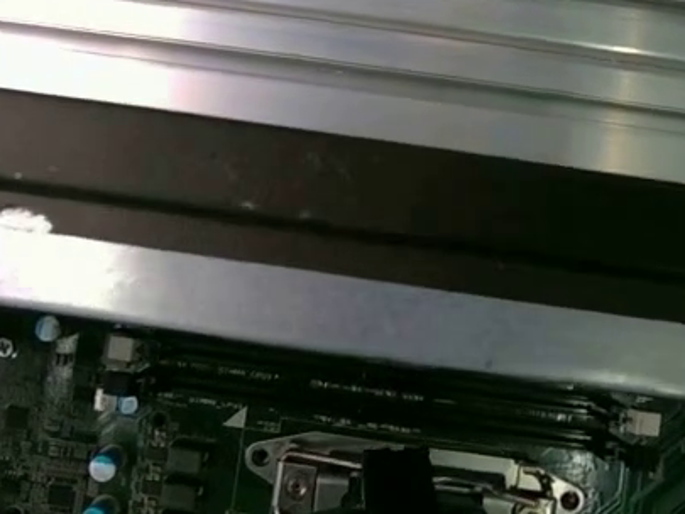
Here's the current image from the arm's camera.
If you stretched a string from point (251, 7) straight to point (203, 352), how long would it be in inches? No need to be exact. 5 inches
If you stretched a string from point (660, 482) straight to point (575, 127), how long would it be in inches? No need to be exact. 5 inches
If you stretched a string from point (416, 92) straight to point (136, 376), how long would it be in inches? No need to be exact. 5 inches
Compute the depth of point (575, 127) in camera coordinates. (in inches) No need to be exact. 9 inches
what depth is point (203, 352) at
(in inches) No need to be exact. 8 inches
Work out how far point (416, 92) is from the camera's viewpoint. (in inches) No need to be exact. 9 inches
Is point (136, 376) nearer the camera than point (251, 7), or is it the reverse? point (136, 376)
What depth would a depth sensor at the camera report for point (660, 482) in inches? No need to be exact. 8 inches
